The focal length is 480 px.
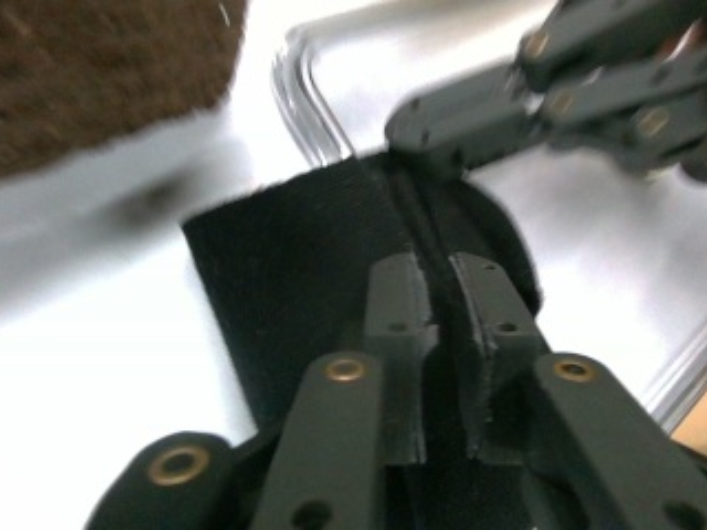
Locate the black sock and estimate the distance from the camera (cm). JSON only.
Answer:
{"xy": [294, 266], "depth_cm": 10.9}

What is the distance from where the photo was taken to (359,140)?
169 millimetres

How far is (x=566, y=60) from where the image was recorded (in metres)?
0.13

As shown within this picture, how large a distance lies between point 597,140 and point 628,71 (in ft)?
0.06

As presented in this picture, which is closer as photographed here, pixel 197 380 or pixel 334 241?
pixel 334 241

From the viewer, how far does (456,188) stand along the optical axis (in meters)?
0.13

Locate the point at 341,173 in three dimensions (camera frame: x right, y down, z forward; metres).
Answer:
(-0.003, -0.022, 0.115)

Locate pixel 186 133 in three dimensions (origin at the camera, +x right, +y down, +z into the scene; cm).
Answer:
(-5.0, -4.0, 14.9)

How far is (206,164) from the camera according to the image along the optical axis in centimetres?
14.9

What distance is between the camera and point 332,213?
0.11 metres

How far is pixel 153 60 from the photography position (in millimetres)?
118

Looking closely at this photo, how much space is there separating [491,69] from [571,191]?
93mm

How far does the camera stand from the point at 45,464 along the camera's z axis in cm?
11.7

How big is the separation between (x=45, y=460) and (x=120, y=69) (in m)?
0.09

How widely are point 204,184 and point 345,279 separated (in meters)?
0.07

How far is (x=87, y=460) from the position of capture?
120mm

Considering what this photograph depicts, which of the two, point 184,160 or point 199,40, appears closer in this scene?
point 199,40

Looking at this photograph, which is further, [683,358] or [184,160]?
[683,358]
